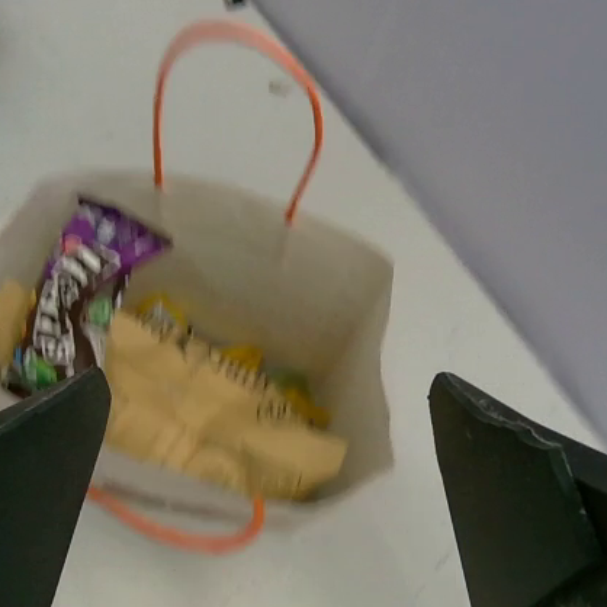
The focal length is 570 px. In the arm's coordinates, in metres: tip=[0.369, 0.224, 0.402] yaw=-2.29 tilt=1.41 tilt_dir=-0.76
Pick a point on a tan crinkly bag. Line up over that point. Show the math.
Tan crinkly bag: pixel (208, 408)
Spot straight below the gripper: (215, 490)
Offset right in the image ≈ -0.004 m
Offset up in the image ≈ 0.051 m
Image right, in the arm's axes = (cos(yaw), sin(yaw)) = (cos(-2.29), sin(-2.29)) = (-0.659, -0.752)
Image up, in the arm's axes = (-sin(yaw), cos(yaw)) = (0.752, -0.659)
Move = offset right × image right + offset up × image up = -0.004 × (-0.659, -0.752) + 0.051 × (0.752, -0.659) = (0.041, -0.031) m
Target = tip + move = (0.369, 0.224) + (0.041, -0.031) = (0.410, 0.193) m
Length of the move = √(0.041² + (-0.031)²) = 0.051 m
Lined up to begin with (within 0.02 m)? 0.051 ≥ 0.02, so no
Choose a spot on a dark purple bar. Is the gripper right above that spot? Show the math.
Dark purple bar: pixel (71, 296)
Spot straight below the gripper: (215, 490)
Offset right in the image ≈ -0.080 m
Offset up in the image ≈ 0.094 m
Image right, in the arm's axes = (cos(yaw), sin(yaw)) = (cos(-2.29), sin(-2.29)) = (-0.659, -0.752)
Image up, in the arm's axes = (-sin(yaw), cos(yaw)) = (0.752, -0.659)
Move = offset right × image right + offset up × image up = -0.080 × (-0.659, -0.752) + 0.094 × (0.752, -0.659) = (0.123, -0.002) m
Target = tip + move = (0.369, 0.224) + (0.123, -0.002) = (0.492, 0.222) m
Length of the move = √(0.123² + (-0.002)²) = 0.123 m
Lined up (within 0.02 m)? 0.123 ≥ 0.02, so no
